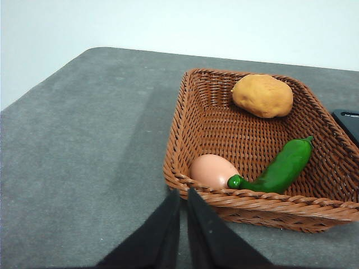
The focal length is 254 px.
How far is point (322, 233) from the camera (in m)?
0.249
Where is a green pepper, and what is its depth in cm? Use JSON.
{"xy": [280, 167], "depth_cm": 27.2}
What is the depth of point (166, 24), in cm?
67.2
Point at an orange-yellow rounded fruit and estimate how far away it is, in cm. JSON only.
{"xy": [261, 95], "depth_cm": 37.1}
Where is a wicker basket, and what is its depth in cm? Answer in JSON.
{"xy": [196, 107], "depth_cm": 38.6}
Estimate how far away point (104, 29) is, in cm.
68.5
